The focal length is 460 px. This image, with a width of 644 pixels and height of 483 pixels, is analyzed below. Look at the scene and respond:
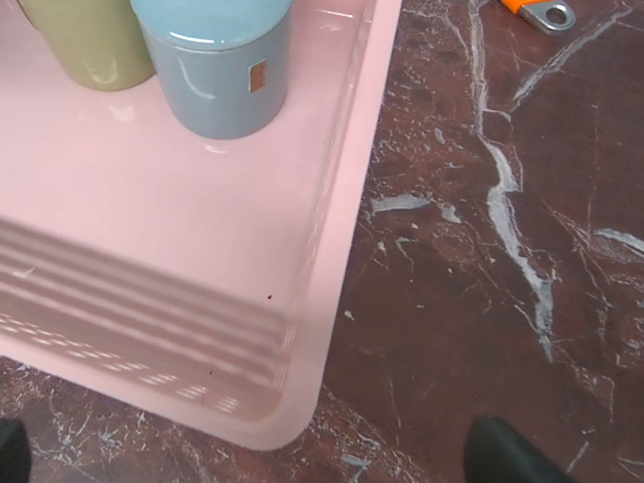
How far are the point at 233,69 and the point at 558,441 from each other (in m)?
0.225

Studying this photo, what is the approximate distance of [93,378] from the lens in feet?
0.496

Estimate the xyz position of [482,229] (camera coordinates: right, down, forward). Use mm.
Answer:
(86, -8, 279)

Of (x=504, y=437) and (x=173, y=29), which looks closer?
(x=504, y=437)

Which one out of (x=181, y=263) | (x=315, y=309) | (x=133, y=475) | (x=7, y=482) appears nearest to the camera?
(x=7, y=482)

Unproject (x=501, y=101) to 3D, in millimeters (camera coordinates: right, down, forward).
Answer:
(109, -84, 304)

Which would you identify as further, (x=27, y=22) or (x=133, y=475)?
(x=27, y=22)

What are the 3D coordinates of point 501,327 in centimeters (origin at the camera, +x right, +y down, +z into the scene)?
(8.8, 3.8, 26.5)

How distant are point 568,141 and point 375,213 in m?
0.126

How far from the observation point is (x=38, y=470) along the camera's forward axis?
0.217 meters

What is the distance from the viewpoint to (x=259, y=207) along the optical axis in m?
0.263

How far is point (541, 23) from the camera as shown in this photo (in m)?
0.313

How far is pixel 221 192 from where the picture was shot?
0.263 meters

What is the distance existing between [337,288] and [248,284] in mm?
90

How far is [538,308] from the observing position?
271 millimetres

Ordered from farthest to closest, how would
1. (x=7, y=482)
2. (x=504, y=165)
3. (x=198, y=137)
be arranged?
(x=504, y=165), (x=198, y=137), (x=7, y=482)

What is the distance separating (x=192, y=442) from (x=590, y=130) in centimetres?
28.1

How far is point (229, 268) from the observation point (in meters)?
0.252

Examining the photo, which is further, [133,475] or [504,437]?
[133,475]

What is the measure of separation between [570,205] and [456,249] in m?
0.072

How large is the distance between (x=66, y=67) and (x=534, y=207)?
28.9 centimetres

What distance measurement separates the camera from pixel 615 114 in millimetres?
311

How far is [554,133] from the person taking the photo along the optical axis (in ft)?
0.991
